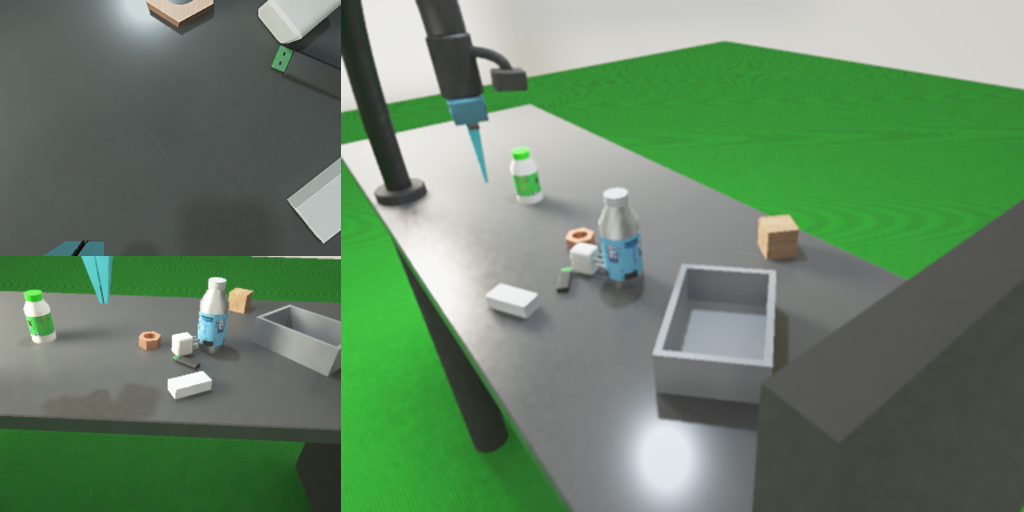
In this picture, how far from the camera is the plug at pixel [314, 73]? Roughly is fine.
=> 23 centimeters
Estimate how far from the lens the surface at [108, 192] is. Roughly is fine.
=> 25 centimeters
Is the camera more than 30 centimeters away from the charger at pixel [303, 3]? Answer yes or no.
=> No
